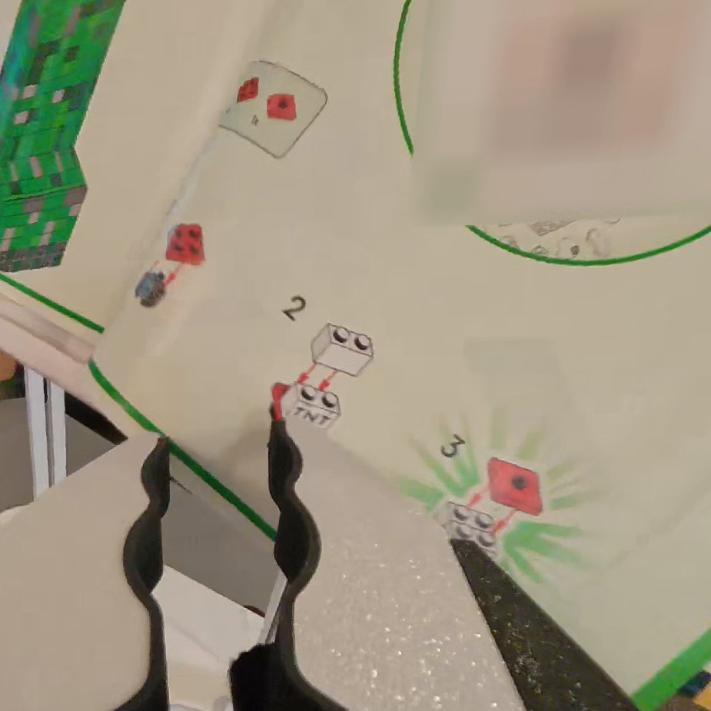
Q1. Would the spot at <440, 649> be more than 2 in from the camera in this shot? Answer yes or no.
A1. yes

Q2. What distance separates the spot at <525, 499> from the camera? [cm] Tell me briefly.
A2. The spot at <525, 499> has a depth from the camera of 13.5 cm.

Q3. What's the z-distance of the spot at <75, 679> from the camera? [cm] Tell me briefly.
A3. Seen from the camera, the spot at <75, 679> lies at a depth of 6.1 cm.

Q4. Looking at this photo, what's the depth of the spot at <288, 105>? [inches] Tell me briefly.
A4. In this image, the depth of the spot at <288, 105> is roughly 6.5 in.

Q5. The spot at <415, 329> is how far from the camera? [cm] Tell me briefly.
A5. The range from the camera to the spot at <415, 329> is 14.2 cm.

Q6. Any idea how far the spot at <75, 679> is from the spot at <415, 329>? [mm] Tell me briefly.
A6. As the crow flies, the spot at <75, 679> to the spot at <415, 329> is 101 mm.

